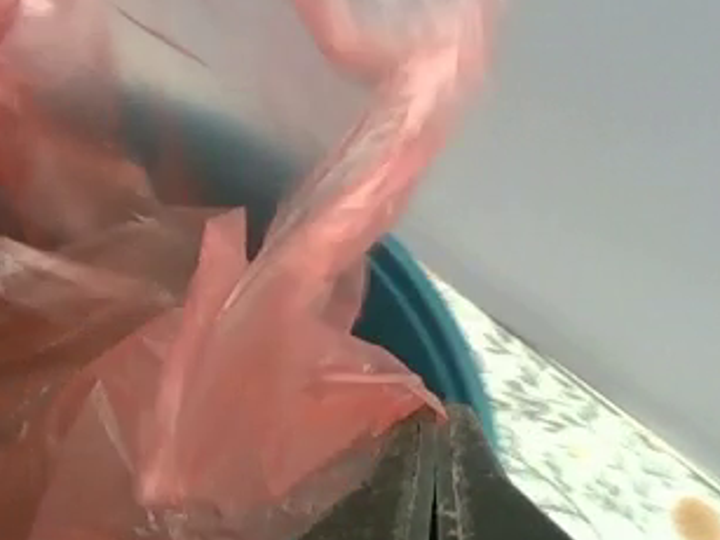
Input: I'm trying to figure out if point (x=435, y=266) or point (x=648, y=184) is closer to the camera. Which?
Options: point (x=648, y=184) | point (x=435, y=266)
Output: point (x=648, y=184)
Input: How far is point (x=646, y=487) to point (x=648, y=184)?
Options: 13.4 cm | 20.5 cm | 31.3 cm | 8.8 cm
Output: 20.5 cm
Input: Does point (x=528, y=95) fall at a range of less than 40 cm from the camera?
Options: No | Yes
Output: No
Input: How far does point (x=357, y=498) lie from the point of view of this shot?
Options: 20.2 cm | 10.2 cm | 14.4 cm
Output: 10.2 cm
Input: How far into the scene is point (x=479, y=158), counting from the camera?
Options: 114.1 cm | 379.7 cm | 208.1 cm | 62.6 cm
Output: 62.6 cm
